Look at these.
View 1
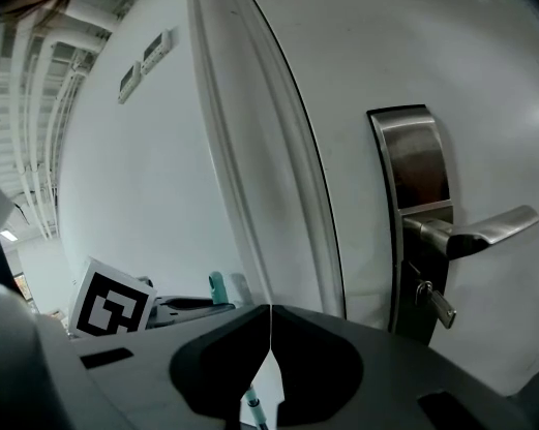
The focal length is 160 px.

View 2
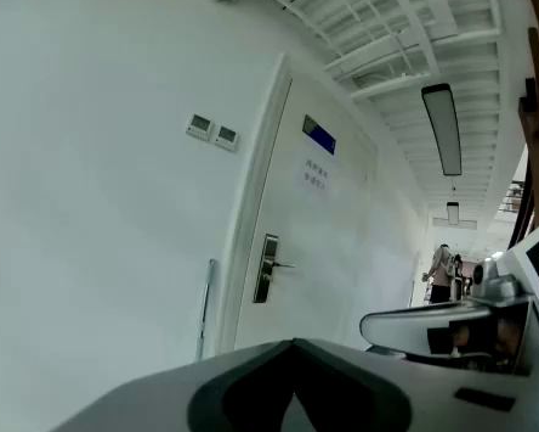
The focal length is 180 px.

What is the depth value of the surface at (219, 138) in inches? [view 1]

6.3 inches

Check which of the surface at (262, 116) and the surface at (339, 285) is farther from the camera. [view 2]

The surface at (339, 285)

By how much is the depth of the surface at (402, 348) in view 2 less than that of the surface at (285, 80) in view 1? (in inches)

2.0 inches

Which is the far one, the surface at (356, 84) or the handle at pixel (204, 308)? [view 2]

The surface at (356, 84)

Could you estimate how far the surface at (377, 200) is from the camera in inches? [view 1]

5.3 inches

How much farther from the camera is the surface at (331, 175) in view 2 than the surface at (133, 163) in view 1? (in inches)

33.5 inches

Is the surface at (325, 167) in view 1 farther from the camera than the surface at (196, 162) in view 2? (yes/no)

No

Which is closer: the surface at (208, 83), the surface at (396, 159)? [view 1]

The surface at (396, 159)

